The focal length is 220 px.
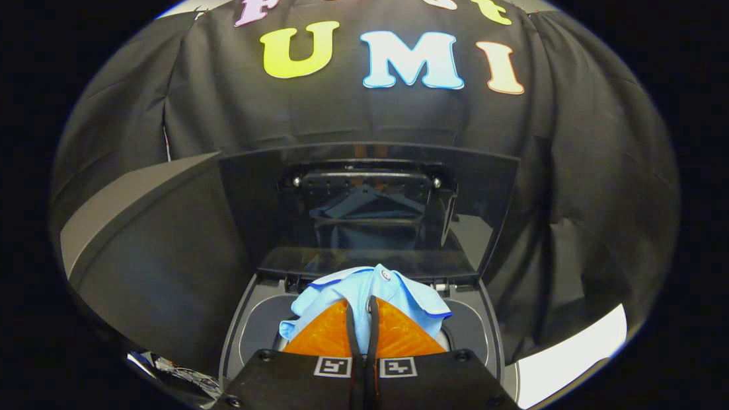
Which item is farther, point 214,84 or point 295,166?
point 214,84

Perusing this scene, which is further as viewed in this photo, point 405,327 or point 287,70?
point 287,70

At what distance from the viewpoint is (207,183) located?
0.805ft

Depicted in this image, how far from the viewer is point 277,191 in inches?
9.29

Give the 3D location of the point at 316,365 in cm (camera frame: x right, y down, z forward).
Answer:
(-1.8, 6.9, 5.8)

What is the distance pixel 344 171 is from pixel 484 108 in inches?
27.75

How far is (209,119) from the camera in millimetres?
646

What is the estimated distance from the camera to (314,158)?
0.692 feet

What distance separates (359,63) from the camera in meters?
0.600

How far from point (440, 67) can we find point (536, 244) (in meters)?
0.895

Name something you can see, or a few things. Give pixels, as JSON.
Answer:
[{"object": "washing machine", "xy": [250, 317]}, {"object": "pale floor strip", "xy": [574, 356]}, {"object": "light blue shirt", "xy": [362, 290]}]

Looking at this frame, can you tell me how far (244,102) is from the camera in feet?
2.159

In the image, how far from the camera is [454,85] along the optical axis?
1.930 ft

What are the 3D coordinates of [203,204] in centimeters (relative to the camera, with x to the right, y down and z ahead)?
(-22.2, -0.4, 23.8)

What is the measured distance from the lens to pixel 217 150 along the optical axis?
0.719 m

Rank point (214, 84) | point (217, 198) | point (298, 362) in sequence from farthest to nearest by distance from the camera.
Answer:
point (214, 84)
point (217, 198)
point (298, 362)

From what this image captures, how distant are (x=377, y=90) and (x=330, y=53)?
0.826 feet

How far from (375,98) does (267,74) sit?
443 millimetres
